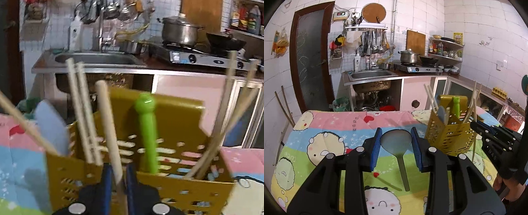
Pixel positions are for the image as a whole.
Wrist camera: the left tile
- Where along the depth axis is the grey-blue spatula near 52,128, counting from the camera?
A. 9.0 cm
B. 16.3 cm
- B.
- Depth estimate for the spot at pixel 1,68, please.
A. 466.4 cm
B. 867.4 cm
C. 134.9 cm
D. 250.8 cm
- C.
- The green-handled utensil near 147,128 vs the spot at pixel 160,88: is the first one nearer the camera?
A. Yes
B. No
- A.
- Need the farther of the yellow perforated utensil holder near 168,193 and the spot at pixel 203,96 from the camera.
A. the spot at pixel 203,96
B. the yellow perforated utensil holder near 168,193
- A.
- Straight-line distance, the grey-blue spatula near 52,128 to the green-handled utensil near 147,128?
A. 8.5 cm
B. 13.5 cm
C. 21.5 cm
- A.
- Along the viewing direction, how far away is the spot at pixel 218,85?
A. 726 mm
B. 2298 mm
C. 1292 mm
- C.
